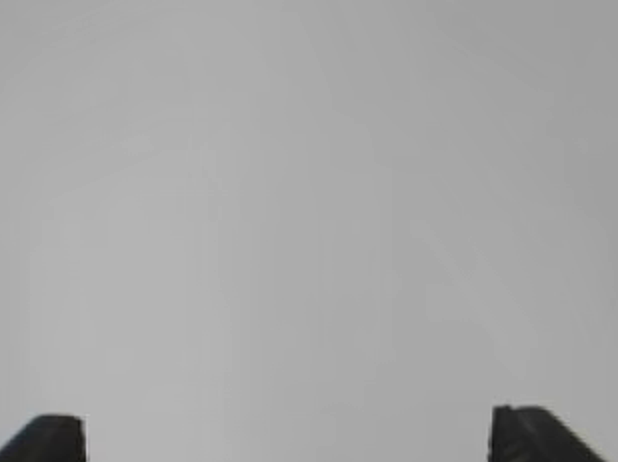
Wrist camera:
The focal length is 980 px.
[request] Can you tell me whether the spot at pixel (401, 181) or the spot at pixel (467, 5) is closer to the camera?
[reply] the spot at pixel (401, 181)
[request] Let me check the distance from the spot at pixel (307, 287) to the spot at pixel (69, 193). [millimetres] No need to be exact.
[reply] 124mm
[request] Estimate, in the real 3D scene, the distance from the spot at pixel (43, 269) to the spot at pixel (191, 351). [millimetres] No need to be exact.
[reply] 80mm
[request] I want to know how far the spot at pixel (69, 193) is from the camera. [millimetres] No need to be exact.
[reply] 467mm
